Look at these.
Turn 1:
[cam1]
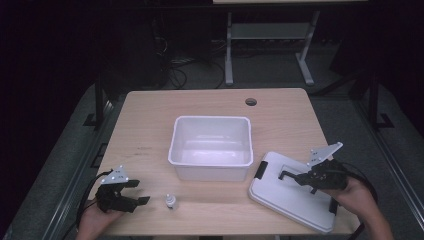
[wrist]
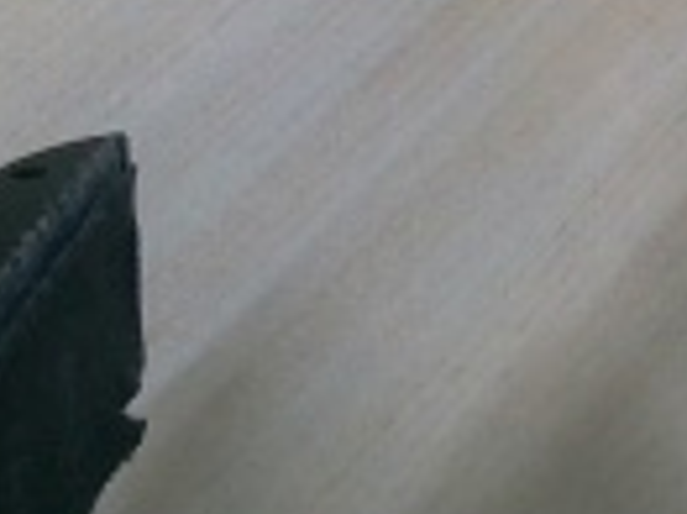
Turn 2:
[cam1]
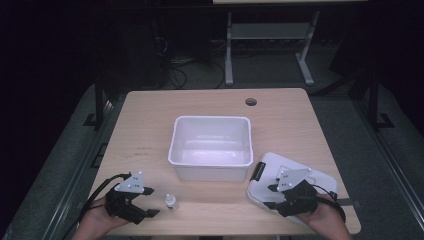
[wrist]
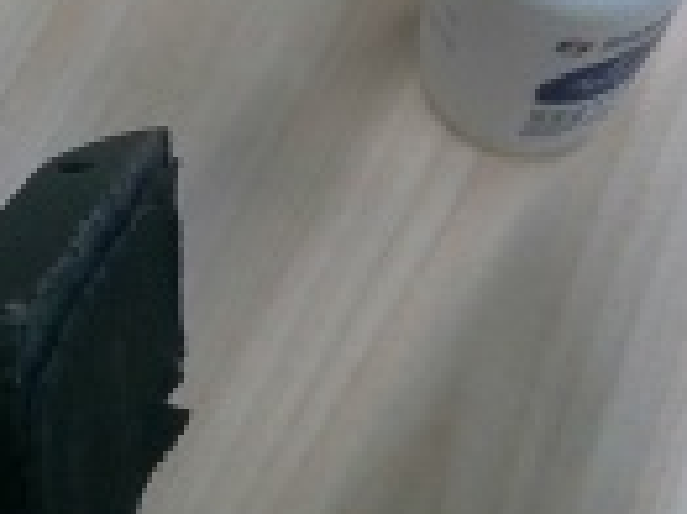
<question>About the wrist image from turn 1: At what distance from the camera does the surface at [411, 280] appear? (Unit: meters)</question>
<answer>about 0.127 m</answer>
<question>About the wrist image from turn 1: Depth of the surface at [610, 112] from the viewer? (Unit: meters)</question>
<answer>about 0.135 m</answer>
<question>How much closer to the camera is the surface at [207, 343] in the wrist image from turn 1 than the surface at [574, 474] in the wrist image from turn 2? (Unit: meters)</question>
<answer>0.028 m</answer>
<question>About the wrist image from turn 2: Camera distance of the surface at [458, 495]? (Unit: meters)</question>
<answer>about 0.152 m</answer>
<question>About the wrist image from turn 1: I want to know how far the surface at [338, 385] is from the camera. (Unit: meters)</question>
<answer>about 0.123 m</answer>
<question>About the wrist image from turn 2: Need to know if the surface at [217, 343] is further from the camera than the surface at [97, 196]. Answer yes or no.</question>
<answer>yes</answer>
